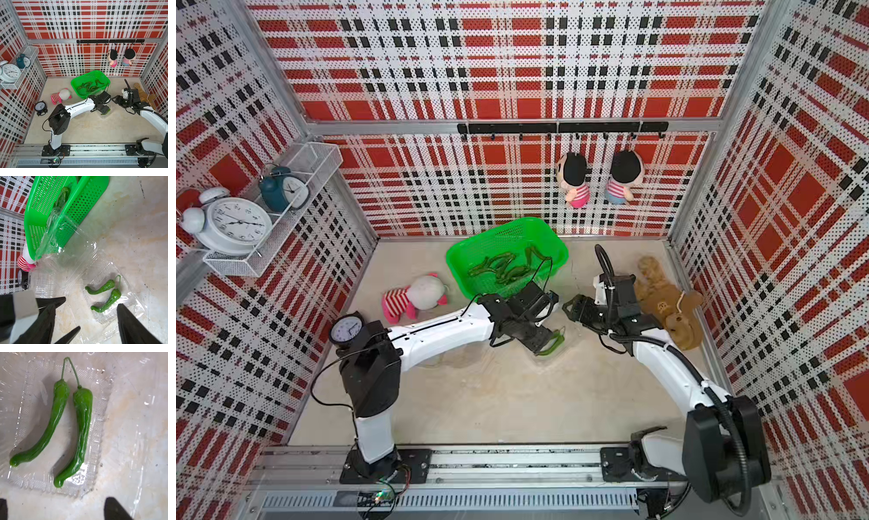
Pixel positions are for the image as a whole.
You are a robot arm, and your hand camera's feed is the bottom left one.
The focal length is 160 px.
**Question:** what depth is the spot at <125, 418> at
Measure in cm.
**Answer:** 19.8

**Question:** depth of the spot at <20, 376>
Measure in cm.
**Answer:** 16.4

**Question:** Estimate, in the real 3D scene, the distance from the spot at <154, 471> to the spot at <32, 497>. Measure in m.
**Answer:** 0.143

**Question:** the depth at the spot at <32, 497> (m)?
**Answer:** 0.186

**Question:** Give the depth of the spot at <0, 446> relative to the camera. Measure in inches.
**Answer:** 6.7

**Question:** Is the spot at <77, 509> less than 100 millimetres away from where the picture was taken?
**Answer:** No.

